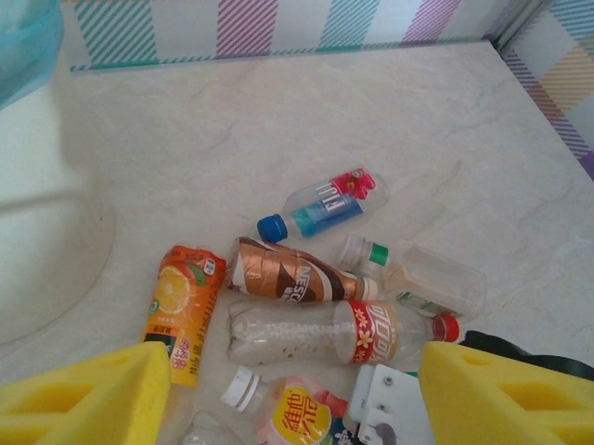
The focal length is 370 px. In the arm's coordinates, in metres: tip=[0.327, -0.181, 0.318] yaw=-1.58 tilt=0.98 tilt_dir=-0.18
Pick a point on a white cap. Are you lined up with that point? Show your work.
White cap: at (238, 396)
Where the gripper would land if lowered vertically: (220, 406)
Error right in the image: about 0.011 m
Error up in the image: about 0.005 m
Image right, in the arm's axes = (cos(yaw), sin(yaw)) = (cos(-1.58), sin(-1.58)) = (-0.009, -1.000)
Image up, in the arm's axes = (-sin(yaw), cos(yaw)) = (1.000, -0.009)
Move = error right * image right + error up * image up = 0.011 * (-0.009, -1.000) + 0.005 * (1.000, -0.009) = (0.005, -0.011) m
New position = tip + move = (0.327, -0.181) + (0.005, -0.011) = (0.332, -0.192) m
Distance to move = sqrt(0.005^2 + (-0.011)^2) = 0.012 m
Lined up (within 0.02 m)? 0.012 < 0.02, so yes
